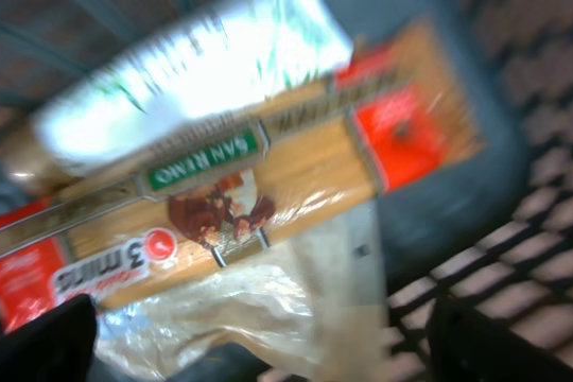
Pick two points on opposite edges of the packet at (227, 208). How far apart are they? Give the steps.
Physical size ≈ 8.5 cm
Opposite edges: (192, 125), (248, 256)
Size in the image = √((248 − 192)² + (256 − 125)²) = 142 px
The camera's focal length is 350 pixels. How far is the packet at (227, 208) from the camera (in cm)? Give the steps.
Distance = focal length × physical size ÷ size in the image = 350 × 8.5 ÷ 142 = 21.0 cm
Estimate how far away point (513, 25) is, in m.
0.192
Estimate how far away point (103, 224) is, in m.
0.199
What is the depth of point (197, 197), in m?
0.200
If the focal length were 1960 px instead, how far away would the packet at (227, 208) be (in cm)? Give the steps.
Distance = focal length × physical size ÷ size in the image = 1960 × 8.5 ÷ 142 = 117.3 cm
